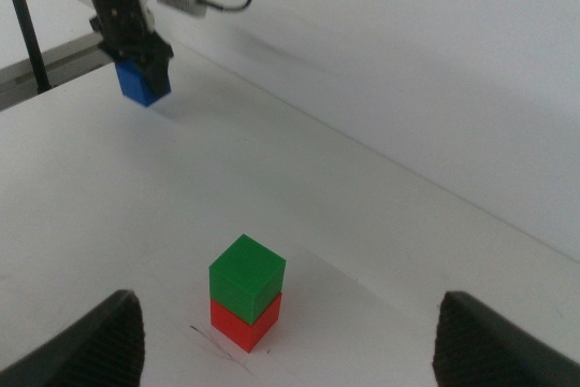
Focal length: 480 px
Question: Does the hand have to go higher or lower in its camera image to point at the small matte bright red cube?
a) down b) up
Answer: a

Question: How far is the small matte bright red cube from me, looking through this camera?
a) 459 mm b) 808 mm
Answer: a

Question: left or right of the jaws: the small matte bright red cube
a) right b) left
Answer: b

